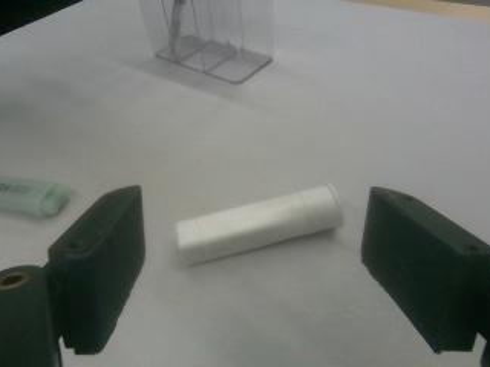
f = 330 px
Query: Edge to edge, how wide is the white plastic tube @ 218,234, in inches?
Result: Approx. 0.9 inches.
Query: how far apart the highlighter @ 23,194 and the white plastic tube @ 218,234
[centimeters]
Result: Approx. 14.3 centimeters.
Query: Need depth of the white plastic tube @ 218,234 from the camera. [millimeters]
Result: Approx. 176 millimeters.
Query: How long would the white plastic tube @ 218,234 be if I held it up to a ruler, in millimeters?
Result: Approx. 87 millimeters.
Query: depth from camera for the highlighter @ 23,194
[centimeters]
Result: Approx. 22.5 centimeters.
